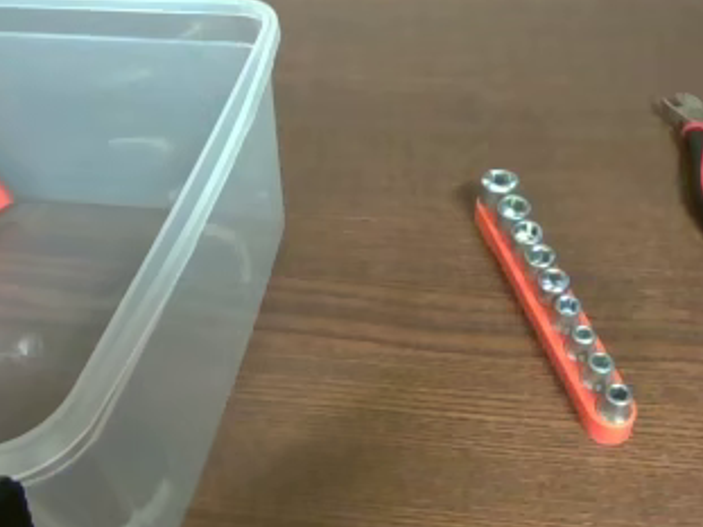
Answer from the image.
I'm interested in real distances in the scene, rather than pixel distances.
1. Any idea how far the spot at pixel (326, 175) is from the spot at pixel (507, 152)? Round it.
9cm.
2. which one is more distant the spot at pixel (222, 288) or the spot at pixel (450, 163)
The spot at pixel (450, 163).
3. Is it the spot at pixel (326, 175) or the spot at pixel (21, 7) that's closer to the camera?
The spot at pixel (21, 7).
4. How far is the spot at pixel (426, 247) from where the picture was taken? Round it.
31cm.
5. From the camera's point of view, is the spot at pixel (507, 152) more than 76cm away?
No.
6. How far is the spot at pixel (450, 163) to the spot at pixel (222, 288)? Round it.
15cm.
7. What depth would a depth sensor at the camera report for the spot at pixel (16, 245)? Round it.
33cm.
